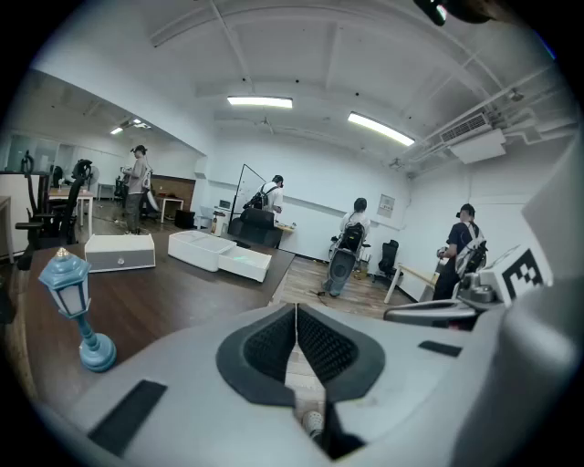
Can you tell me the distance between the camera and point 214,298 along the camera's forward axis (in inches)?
13.19

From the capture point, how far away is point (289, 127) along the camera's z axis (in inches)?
108.24

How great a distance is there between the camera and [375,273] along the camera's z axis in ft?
11.095

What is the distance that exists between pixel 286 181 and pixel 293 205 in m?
0.639

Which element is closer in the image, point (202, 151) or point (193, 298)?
point (193, 298)

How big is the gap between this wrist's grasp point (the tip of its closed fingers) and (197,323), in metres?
0.295

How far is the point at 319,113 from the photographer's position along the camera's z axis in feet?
7.513

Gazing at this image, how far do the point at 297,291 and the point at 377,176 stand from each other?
343.6 centimetres

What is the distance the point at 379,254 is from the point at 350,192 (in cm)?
182.0

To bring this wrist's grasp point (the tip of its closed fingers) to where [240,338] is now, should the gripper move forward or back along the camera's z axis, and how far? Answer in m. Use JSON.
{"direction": "back", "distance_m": 0.055}

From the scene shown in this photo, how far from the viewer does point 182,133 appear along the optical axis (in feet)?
6.721

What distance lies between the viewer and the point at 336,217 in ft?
10.877

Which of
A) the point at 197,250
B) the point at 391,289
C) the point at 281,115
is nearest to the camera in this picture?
the point at 197,250

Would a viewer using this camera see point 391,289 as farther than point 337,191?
No

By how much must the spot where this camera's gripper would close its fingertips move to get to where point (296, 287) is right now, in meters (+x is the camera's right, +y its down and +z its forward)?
(0.008, 0.750, 1.878)

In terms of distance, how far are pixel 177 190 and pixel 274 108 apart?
11.082 feet

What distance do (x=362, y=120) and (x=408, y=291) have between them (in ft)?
11.707

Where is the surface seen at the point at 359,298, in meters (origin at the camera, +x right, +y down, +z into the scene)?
(1.079, 1.087, 2.077)

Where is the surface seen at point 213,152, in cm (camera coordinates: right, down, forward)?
(-225.3, -227.8, 317.0)

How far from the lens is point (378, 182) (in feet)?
10.482

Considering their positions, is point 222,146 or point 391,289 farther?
point 222,146

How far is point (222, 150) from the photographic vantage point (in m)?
3.160

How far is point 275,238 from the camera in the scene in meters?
1.195

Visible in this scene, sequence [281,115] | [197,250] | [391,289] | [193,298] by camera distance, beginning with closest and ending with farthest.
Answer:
[193,298], [197,250], [391,289], [281,115]

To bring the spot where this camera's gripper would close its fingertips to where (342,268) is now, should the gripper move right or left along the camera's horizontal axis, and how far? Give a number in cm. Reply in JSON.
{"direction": "right", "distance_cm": 65.5}

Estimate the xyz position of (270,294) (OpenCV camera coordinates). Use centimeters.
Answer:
(-8.4, 20.5, 44.5)

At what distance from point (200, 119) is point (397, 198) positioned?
17.796ft
